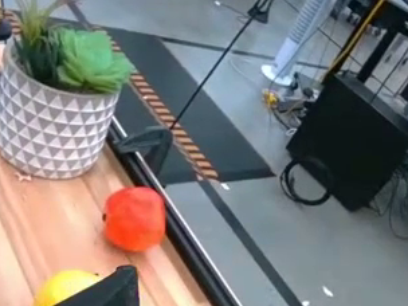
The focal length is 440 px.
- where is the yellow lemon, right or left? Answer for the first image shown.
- Left.
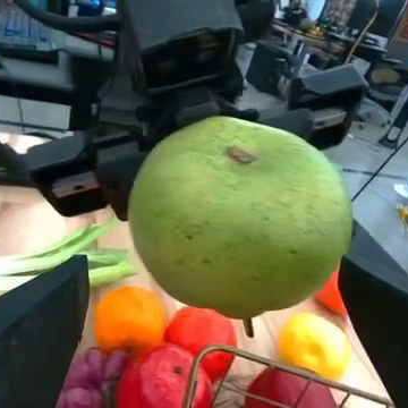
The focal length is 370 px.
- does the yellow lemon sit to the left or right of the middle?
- Right.
